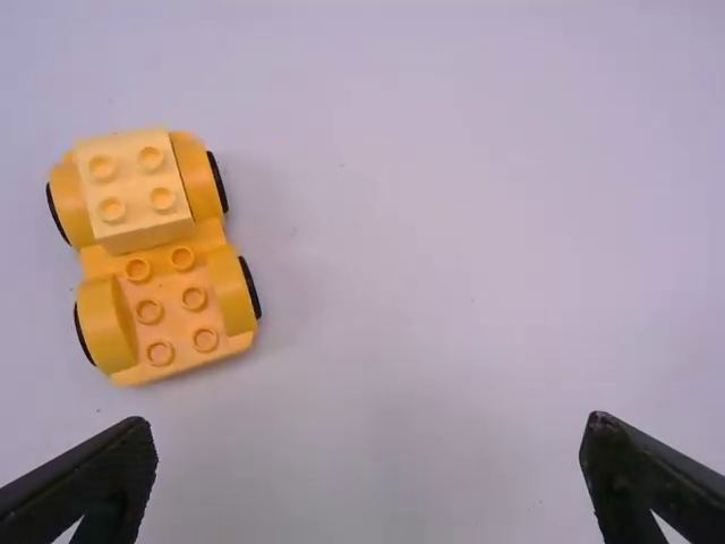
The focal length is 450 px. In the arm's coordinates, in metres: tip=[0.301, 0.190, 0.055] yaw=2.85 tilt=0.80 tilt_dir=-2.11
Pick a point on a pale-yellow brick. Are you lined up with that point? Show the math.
Pale-yellow brick: pixel (134, 187)
Going straight down, the gripper lands at: (313, 433)
Error right in the picture ≈ -0.069 m
Error up in the picture ≈ 0.081 m
Picture right, in the arm's axes = (cos(yaw), sin(yaw)) = (cos(2.85), sin(2.85)) = (-0.958, 0.287)
Picture up, in the arm's axes = (-sin(yaw), cos(yaw)) = (-0.287, -0.958)
Move = error right × picture right + error up × picture up = -0.069 × (-0.958, 0.287) + 0.081 × (-0.287, -0.958) = (0.043, -0.097) m
Goal = tip + move = (0.301, 0.190) + (0.043, -0.097) = (0.344, 0.093) m
Length of the move = √(0.043² + (-0.097)²) = 0.106 m
Lined up (within 0.02 m)? 0.106 ≥ 0.02, so no
